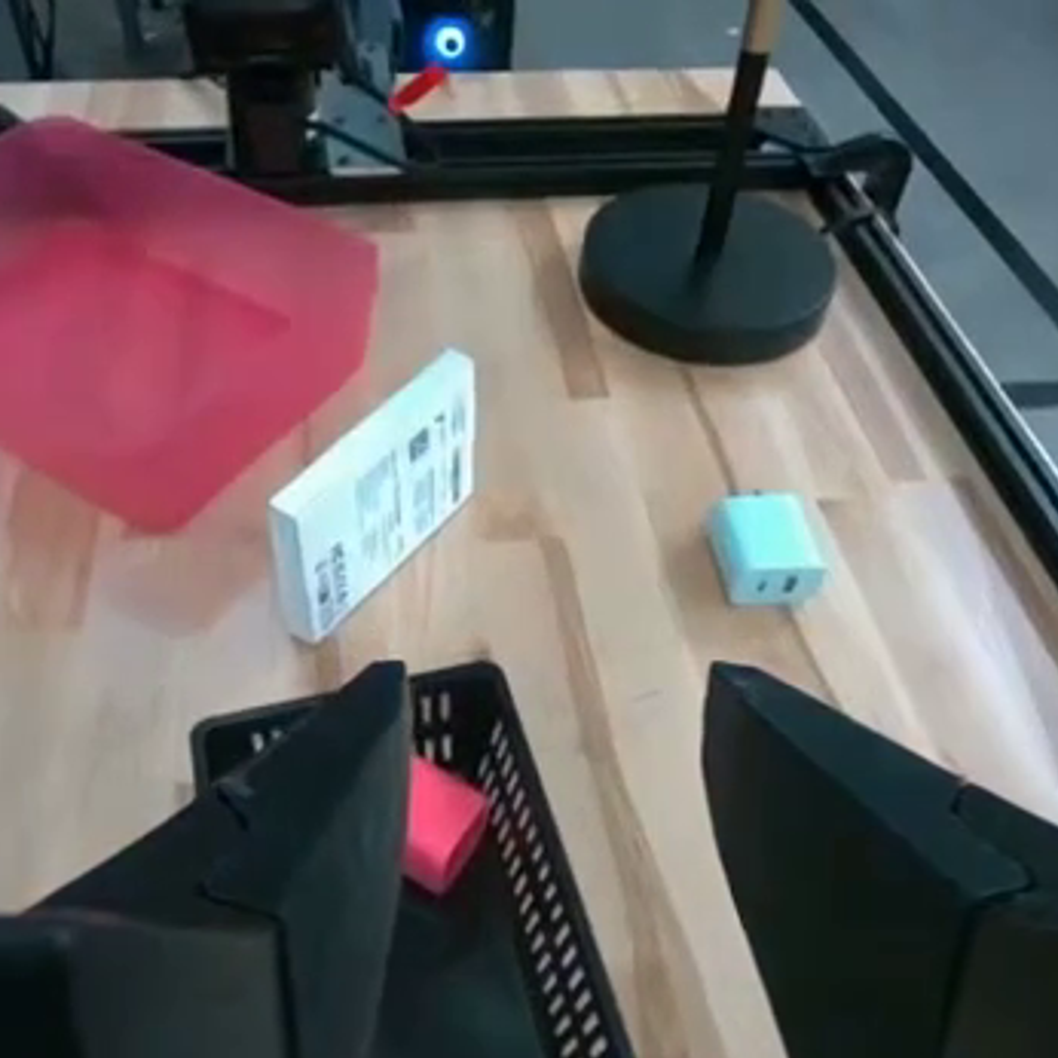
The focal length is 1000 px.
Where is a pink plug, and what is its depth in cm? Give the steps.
Pixel: (447, 805)
Endpoints: (439, 894), (450, 776)
Size in the image = √((450 - 439)² + (894 - 776)²) = 119 px
Real size ≈ 4.2 cm
Depth = focal length · real size / size in the image = 1000 · 4.2 / 119 = 35.3 cm
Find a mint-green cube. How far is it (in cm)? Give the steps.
Pixel: (769, 554)
Endpoints: (767, 493), (767, 603)
Size in the image = 603 - 493 = 110 px
Real size ≈ 5.2 cm
Depth = focal length · real size / size in the image = 1000 · 5.2 / 110 = 47.3 cm
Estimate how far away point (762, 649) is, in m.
0.45
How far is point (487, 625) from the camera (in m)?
0.45
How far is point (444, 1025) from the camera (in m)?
0.34
